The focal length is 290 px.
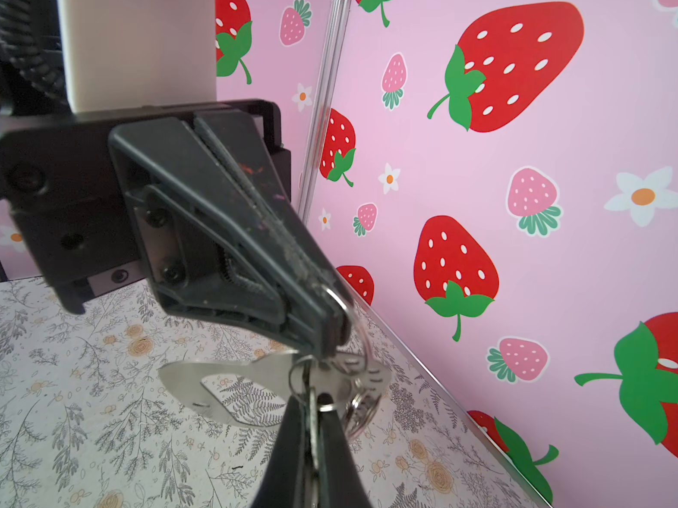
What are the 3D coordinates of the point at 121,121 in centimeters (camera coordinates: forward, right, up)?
(7.9, -6.4, 3.7)

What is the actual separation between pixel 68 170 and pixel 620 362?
57.3 centimetres

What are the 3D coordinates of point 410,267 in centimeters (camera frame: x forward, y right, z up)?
(65.8, 15.3, -2.7)

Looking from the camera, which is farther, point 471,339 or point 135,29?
point 471,339

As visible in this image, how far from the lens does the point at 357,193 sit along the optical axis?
29.70 inches

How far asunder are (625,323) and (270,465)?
1.663 ft

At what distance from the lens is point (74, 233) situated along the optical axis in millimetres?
86

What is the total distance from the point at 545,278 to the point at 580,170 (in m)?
0.15

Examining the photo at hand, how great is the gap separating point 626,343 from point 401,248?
1.200ft

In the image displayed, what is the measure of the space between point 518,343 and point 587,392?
0.09 m

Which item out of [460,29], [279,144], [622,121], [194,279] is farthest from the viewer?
[460,29]

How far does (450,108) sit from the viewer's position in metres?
0.54

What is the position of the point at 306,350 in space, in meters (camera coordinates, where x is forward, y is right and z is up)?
(0.072, -0.008, -0.022)

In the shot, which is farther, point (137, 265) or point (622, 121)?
point (622, 121)

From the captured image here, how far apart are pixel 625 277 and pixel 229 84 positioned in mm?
763

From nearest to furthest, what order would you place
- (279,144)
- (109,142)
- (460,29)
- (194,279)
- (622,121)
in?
(109,142) → (194,279) → (279,144) → (622,121) → (460,29)

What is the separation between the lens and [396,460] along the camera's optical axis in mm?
462

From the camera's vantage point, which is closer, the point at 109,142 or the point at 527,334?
the point at 109,142

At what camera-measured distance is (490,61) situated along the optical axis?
0.48 meters

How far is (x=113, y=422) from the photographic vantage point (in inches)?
15.27

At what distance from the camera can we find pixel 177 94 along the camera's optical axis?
0.11 meters

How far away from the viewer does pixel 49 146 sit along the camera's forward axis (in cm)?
7.0

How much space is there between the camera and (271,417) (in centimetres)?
45.8
